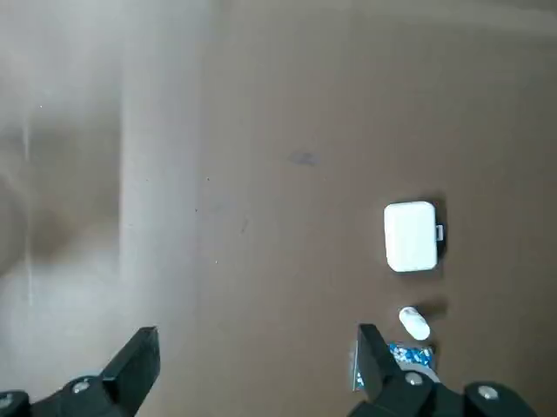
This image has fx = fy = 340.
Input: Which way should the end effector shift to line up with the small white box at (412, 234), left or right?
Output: Right, judging by the image.
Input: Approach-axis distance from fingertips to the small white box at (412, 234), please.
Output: Roughly 14.3in ahead of the tips.
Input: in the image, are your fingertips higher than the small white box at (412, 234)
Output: No.
